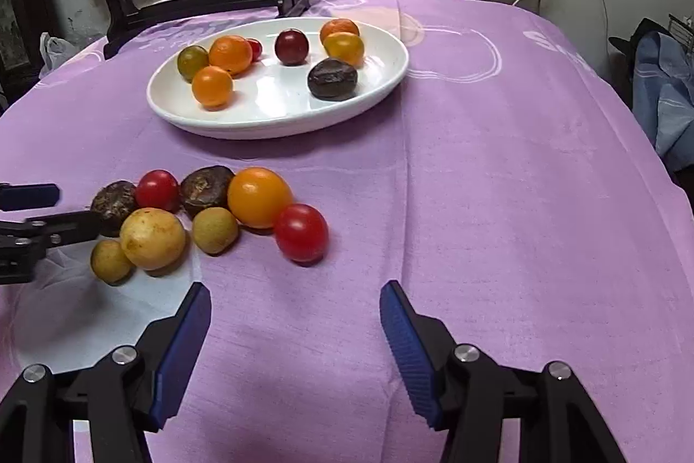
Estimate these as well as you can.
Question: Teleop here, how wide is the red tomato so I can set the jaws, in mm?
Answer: 28 mm.

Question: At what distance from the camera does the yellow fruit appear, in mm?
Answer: 172 mm.

